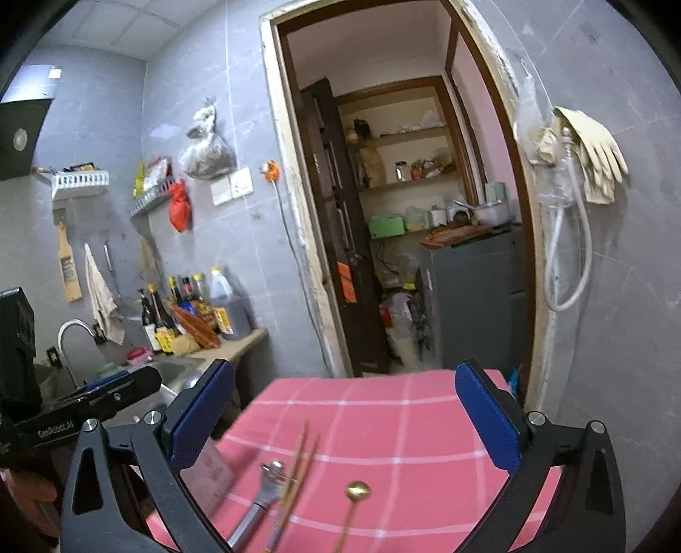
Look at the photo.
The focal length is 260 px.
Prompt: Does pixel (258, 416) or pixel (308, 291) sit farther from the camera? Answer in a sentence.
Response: Ranking pixel (258, 416) and pixel (308, 291) by depth, the farther comes out as pixel (308, 291).

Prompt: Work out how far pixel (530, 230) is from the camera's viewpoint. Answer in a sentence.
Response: Relative to the camera, pixel (530, 230) sits at a depth of 641 mm.

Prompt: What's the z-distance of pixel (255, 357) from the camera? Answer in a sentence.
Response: Measured from the camera, pixel (255, 357) is 947 mm away.

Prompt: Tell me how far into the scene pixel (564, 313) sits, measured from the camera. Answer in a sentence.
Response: Relative to the camera, pixel (564, 313) sits at a depth of 592 mm.

